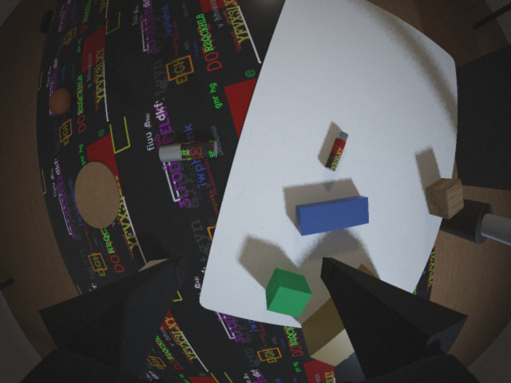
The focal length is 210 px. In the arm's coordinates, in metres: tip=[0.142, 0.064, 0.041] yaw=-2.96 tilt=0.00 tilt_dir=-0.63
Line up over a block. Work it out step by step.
Block: at (287, 293)
Spot straight below the gripper: (254, 218)
Gap right in the image ≈ 0.038 m
Gap up in the image ≈ -0.077 m
Image right, in the arm's axes = (cos(yaw), sin(yaw)) = (cos(-2.96), sin(-2.96)) = (-0.984, -0.181)
Image up, in the arm's axes = (-sin(yaw), cos(yaw)) = (0.181, -0.984)
Move = gap right · image right + gap up · image up = 0.038 · (-0.984, -0.181) + (-0.077) · (0.181, -0.984) = (-0.051, 0.069) m
Target = tip + move = (0.142, 0.064) + (-0.051, 0.069) = (0.091, 0.133) m
Length of the move = √((-0.051)² + 0.069²) = 0.086 m
Already lined up (within 0.02 m)? 0.086 ≥ 0.02, so no
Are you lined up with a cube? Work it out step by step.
Cube: at (445, 197)
Spot straight below the gripper: (254, 218)
Gap right in the image ≈ 0.272 m
Gap up in the image ≈ 0.034 m
Image right, in the arm's axes = (cos(yaw), sin(yaw)) = (cos(-2.96), sin(-2.96)) = (-0.984, -0.181)
Image up, in the arm's axes = (-sin(yaw), cos(yaw)) = (0.181, -0.984)
Move = gap right · image right + gap up · image up = 0.272 · (-0.984, -0.181) + 0.034 · (0.181, -0.984) = (-0.261, -0.083) m
Target = tip + move = (0.142, 0.064) + (-0.261, -0.083) = (-0.119, -0.019) m
Length of the move = √((-0.261)² + (-0.083)²) = 0.274 m
Lined up (within 0.02 m)? 0.274 ≥ 0.02, so no
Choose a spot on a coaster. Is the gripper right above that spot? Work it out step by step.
Coaster: at (97, 195)
Spot straight below the gripper: (254, 218)
Gap right in the image ≈ -0.237 m
Gap up in the image ≈ 0.025 m
Image right, in the arm's axes = (cos(yaw), sin(yaw)) = (cos(-2.96), sin(-2.96)) = (-0.984, -0.181)
Image up, in the arm's axes = (-sin(yaw), cos(yaw)) = (0.181, -0.984)
Move = gap right · image right + gap up · image up = -0.237 · (-0.984, -0.181) + 0.025 · (0.181, -0.984) = (0.238, 0.018) m
Target = tip + move = (0.142, 0.064) + (0.238, 0.018) = (0.380, 0.082) m
Length of the move = √(0.238² + 0.018²) = 0.239 m
Lined up (within 0.02 m)? 0.239 ≥ 0.02, so no
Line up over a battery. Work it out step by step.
Battery: at (188, 151)
Spot straight below the gripper: (254, 218)
Gap right in the image ≈ -0.078 m
Gap up in the image ≈ 0.081 m
Image right, in the arm's axes = (cos(yaw), sin(yaw)) = (cos(-2.96), sin(-2.96)) = (-0.984, -0.181)
Image up, in the arm's axes = (-sin(yaw), cos(yaw)) = (0.181, -0.984)
Move = gap right · image right + gap up · image up = -0.078 · (-0.984, -0.181) + 0.081 · (0.181, -0.984) = (0.091, -0.066) m
Target = tip + move = (0.142, 0.064) + (0.091, -0.066) = (0.233, -0.002) m
Length of the move = √(0.091² + (-0.066)²) = 0.112 m
Already lined up (within 0.02 m)? 0.112 ≥ 0.02, so no
